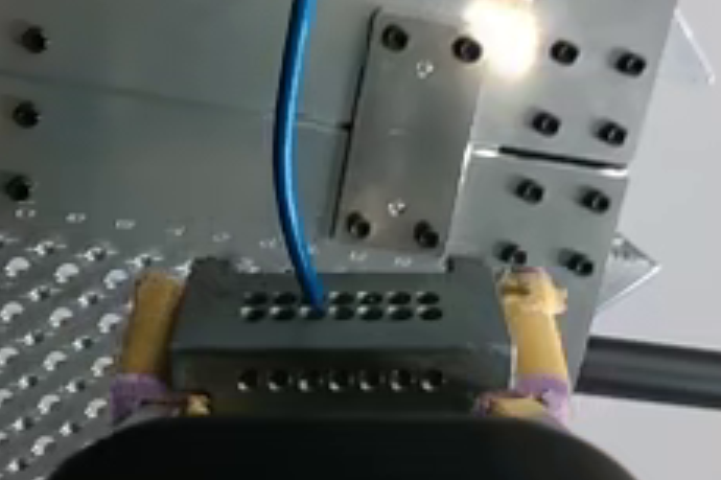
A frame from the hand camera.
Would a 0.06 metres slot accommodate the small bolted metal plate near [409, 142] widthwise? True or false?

true

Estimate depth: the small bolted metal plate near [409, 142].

around 0.390 metres

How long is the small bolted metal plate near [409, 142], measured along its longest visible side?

around 0.096 metres

